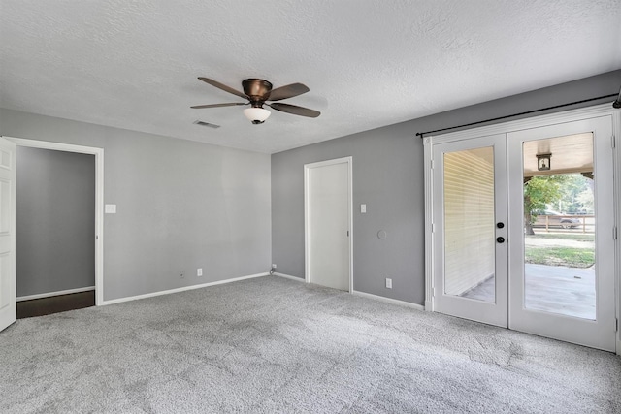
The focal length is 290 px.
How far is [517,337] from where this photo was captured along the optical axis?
2.87 m

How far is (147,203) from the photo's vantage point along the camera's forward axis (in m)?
4.44

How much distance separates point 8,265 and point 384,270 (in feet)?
14.6

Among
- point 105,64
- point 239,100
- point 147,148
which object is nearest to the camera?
point 105,64

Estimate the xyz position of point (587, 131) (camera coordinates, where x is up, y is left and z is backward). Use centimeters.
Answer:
(70, -255, -271)

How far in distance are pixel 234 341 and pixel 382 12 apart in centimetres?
292

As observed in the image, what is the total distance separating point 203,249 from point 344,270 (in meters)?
2.41

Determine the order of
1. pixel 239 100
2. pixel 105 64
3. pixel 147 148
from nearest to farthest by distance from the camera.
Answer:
pixel 105 64
pixel 239 100
pixel 147 148

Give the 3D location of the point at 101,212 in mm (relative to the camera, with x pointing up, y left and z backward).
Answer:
(-80, 2856, -4023)

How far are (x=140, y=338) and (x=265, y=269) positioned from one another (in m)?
3.07

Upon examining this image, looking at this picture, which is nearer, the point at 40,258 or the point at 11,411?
the point at 11,411

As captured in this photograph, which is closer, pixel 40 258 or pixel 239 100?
pixel 239 100

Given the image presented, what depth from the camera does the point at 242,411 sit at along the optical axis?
183 cm

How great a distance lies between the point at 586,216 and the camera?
2725 mm

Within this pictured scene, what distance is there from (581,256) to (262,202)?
186 inches

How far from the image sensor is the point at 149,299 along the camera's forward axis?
425 centimetres

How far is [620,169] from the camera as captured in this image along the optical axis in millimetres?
2537

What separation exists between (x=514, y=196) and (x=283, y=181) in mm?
3786

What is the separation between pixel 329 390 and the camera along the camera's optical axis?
2037mm

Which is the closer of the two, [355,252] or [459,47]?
[459,47]

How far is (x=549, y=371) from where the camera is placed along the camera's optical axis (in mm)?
2262

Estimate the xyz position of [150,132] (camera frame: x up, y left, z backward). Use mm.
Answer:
(1120, 2392, -4414)

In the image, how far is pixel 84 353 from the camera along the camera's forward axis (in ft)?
8.48
